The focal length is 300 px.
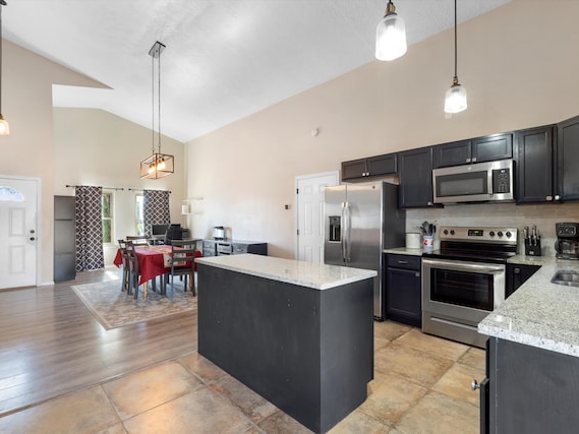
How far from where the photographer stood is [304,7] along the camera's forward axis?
3.37m

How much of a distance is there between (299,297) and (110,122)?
7.85 m

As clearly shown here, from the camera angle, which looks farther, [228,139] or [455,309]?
[228,139]

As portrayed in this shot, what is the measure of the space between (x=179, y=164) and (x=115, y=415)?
7765 mm

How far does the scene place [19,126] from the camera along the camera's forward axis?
203 inches

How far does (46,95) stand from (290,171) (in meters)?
4.82

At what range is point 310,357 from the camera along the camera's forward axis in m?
1.79

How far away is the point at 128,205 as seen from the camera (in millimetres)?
7774

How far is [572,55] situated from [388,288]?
290cm

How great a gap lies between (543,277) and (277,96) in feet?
15.9

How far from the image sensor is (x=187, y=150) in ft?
28.8

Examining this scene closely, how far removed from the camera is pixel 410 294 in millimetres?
3456

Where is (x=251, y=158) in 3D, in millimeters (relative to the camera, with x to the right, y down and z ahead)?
(-831, -1285, 6406)

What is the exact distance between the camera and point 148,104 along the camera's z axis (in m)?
6.61

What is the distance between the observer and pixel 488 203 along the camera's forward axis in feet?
10.8

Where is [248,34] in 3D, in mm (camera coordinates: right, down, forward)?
(-547, -2427, 3901)

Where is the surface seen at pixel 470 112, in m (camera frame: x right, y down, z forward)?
(2.08, -1.21, 3.49)

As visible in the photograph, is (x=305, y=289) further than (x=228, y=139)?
No

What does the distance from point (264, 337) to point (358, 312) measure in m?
0.69

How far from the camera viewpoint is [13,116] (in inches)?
200

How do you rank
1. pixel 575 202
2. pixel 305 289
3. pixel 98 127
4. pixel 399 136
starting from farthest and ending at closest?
1. pixel 98 127
2. pixel 399 136
3. pixel 575 202
4. pixel 305 289

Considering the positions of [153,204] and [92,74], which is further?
[153,204]

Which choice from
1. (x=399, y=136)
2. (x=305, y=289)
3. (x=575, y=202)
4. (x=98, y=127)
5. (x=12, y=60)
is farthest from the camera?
(x=98, y=127)
